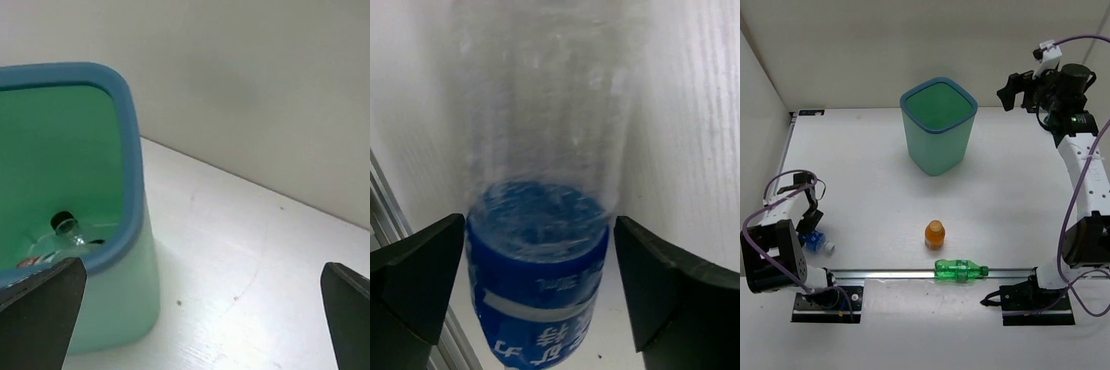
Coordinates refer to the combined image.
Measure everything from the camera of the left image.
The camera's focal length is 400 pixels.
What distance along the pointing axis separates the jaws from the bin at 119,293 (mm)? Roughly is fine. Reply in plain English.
The fingertips would come level with the bin at 119,293 after a forward move of 89 millimeters.

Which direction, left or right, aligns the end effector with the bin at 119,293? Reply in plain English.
To line up with the bin at 119,293, the gripper must shift left.

